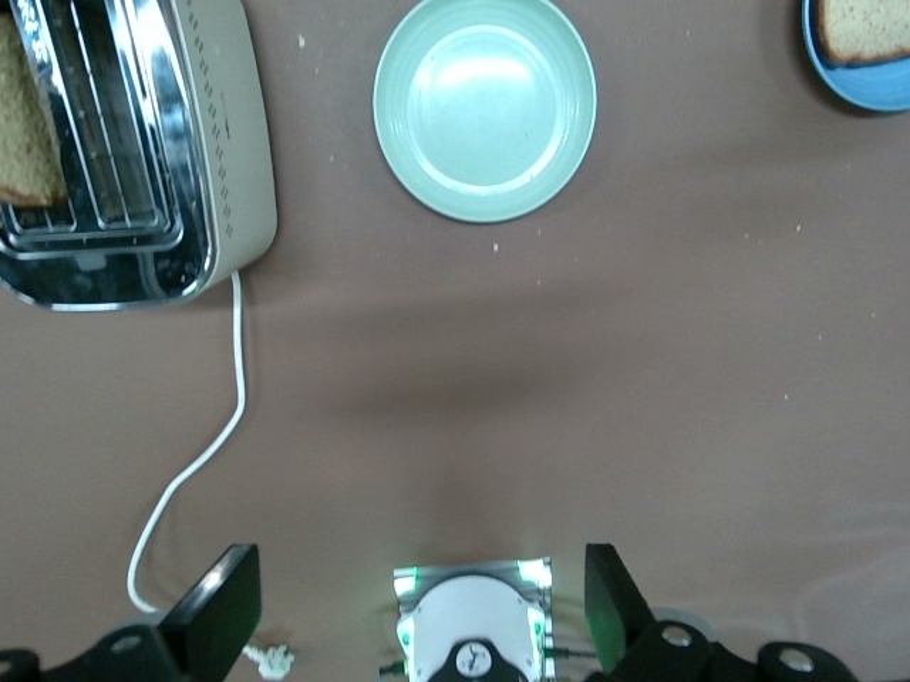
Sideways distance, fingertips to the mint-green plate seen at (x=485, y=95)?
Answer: 3.3 centimeters to the right, roughly.
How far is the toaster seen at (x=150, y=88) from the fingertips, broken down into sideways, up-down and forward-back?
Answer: 17.6 centimeters to the left, 20.2 centimeters up and 18.2 centimeters forward, gripper frame.
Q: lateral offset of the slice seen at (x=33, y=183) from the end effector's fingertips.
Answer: I'd say 25.4 centimeters to the left.
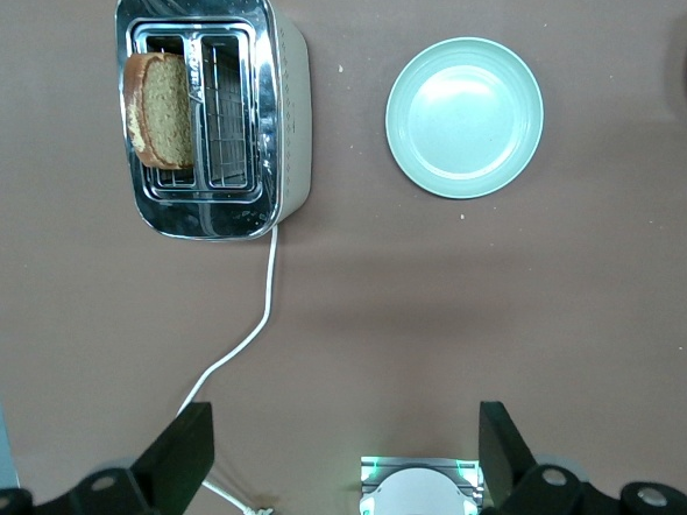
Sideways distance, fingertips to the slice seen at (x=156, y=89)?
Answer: 18.6 centimeters to the left, roughly.
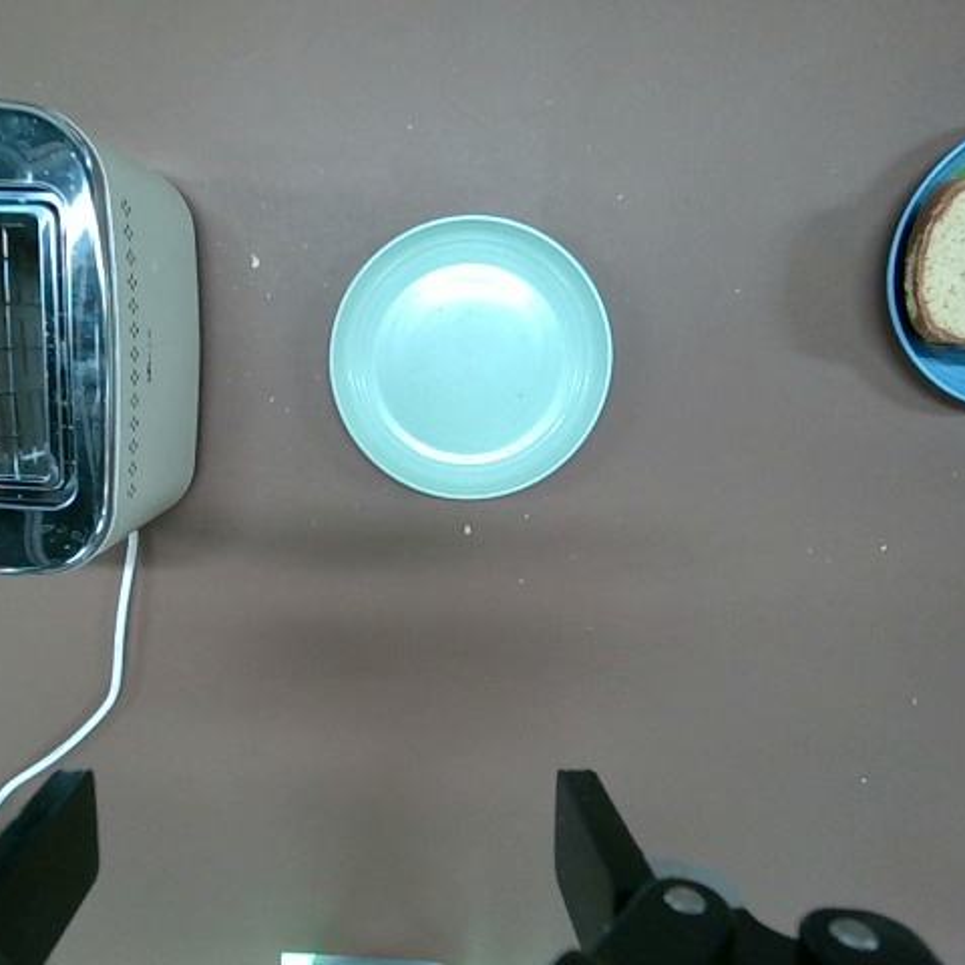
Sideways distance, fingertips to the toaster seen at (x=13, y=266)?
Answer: 19.3 centimeters to the left, roughly.
